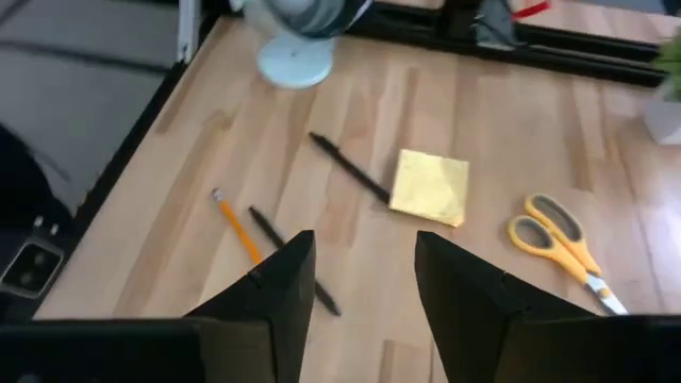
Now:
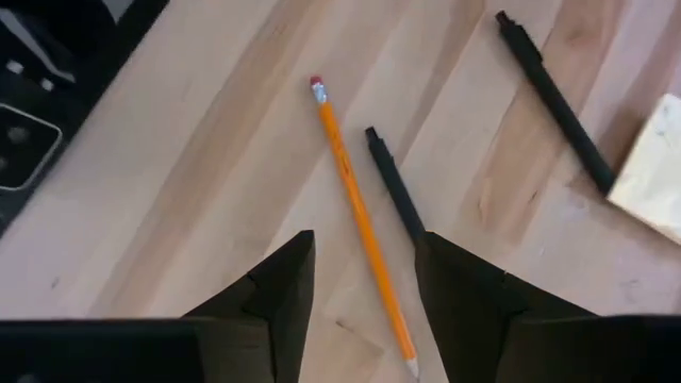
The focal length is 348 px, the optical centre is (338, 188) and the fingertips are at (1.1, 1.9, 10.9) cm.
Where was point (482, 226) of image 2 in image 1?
[329, 241]
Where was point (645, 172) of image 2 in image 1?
[403, 188]
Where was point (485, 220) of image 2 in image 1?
[330, 238]
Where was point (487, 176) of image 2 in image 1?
[325, 213]
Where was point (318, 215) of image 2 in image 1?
[231, 261]
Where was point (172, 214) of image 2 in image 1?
[139, 286]
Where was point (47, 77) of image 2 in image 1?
[56, 222]
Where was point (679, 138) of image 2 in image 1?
[415, 168]
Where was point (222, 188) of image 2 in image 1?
[169, 263]
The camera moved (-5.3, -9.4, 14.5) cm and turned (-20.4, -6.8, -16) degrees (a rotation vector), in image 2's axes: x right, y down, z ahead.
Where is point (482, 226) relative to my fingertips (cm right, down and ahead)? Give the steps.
Match in image 1: (329, 241)
Lens distortion: small
With the camera's turn undone = (329, 241) rotated by (20.4, 6.8, 16) degrees = (373, 118)
Parallax in x = 373 - 482 = -109 px
Pixels from centre = 373 - 338 = 35 px
Depth = (focal length × move right - pixels from centre × move ahead) / parallax = (348 × (-5.3) - 35 × 14.5) / (-109) = (-1844.4 - 507.5) / (-109) = -2351.9 / (-109) = 21.6 cm
Right of the camera = (x - centre x) × depth / focal length = (482 - 338) × 21.6 / 348 = 8.9 cm
Down from the camera = (y - centre y) × depth / focal length = (226 - 188) × 21.6 / 348 = 2.4 cm
Offset = (right, down, depth) - fingertips = (8.9, 2.4, 21.6) - (1.1, 1.9, 10.9) = (7.8, 0.5, 10.7) cm
Between the fingers? no
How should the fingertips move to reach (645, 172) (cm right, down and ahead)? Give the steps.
Match in image 1: (403, 188)
Lens distortion: small
With the camera's turn undone = (403, 188) rotated by (20.4, 6.8, 16) degrees = (467, 85)
Parallax in x = 467 - 645 = -178 px
Pixels from centre = 467 - 338 = 129 px
Depth = (focal length × move right - pixels from centre × move ahead) / parallax = (348 × (-5.3) - 129 × 14.5) / (-178) = (-1844.4 - 1870.5) / (-178) = -3714.9 / (-178) = 20.9 cm
Right of the camera ≈ 18.7 cm
Down from the camera ≈ -0.9 cm
Offset = (right, down, depth) - fingertips = (18.7, -0.9, 20.9) - (1.1, 1.9, 10.9) = (17.6, -2.8, 10.0) cm
Between the fingers? no
